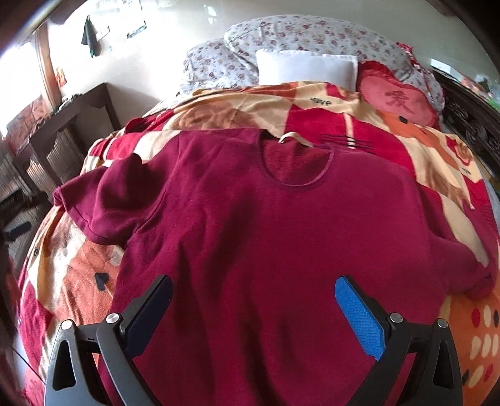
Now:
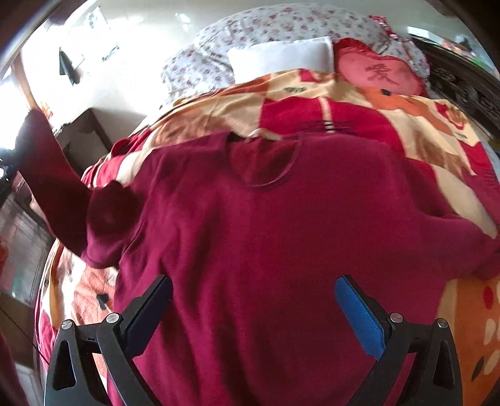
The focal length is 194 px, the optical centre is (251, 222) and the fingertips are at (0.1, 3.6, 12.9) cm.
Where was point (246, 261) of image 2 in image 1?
[273, 255]
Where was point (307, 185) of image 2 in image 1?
[337, 193]
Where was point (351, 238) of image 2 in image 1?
[370, 247]
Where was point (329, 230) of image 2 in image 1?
[352, 237]
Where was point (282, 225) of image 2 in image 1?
[311, 226]
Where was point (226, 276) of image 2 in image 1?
[251, 267]
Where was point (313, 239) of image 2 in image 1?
[338, 243]
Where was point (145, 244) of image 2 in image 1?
[161, 226]
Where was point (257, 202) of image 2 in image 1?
[289, 201]
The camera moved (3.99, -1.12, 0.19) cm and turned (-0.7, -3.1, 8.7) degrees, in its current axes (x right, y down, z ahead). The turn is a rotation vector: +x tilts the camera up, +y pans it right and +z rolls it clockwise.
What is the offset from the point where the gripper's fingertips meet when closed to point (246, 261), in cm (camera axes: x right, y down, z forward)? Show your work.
Same point in image 1: (273, 255)
Lens distortion: small
Corrected for the turn = (273, 255) rotated by (0.7, 3.1, -8.7) degrees = (288, 248)
Parallax in x = 288 − 246 = 42 px
Pixels from centre = 288 − 251 = 37 px
Depth = (focal length × move right − pixels from centre × move ahead) / parallax = (194 × 3.99 − 37 × 0.19) / 42 = (774.06 − 7.03) / 42 = 767.03 / 42 = 18.3 cm
Right of the camera = (x − centre x) × depth / focal length = (246 − 251) × 18.3 / 194 = -0.5 cm
Down from the camera = (y − centre y) × depth / focal length = (261 − 222) × 18.3 / 194 = 3.7 cm
Offset = (right, down, depth) − fingertips = (-0.5, 3.7, 18.3) − (0.1, 3.6, 12.9) = (-0.6, 0.1, 5.4) cm
Would closing now pinch that exact spot? no
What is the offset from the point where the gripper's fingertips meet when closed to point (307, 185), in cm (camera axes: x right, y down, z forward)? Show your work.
Same point in image 1: (337, 193)
Lens distortion: too large to triangulate
Depth by eye ≈ 18.3 cm
Right of the camera ≈ 5.6 cm
Down from the camera ≈ -3.6 cm
Offset = (right, down, depth) − fingertips = (5.6, -3.6, 18.3) − (0.1, 3.6, 12.9) = (5.5, -7.2, 5.4) cm
Would closing now pinch that exact spot? no
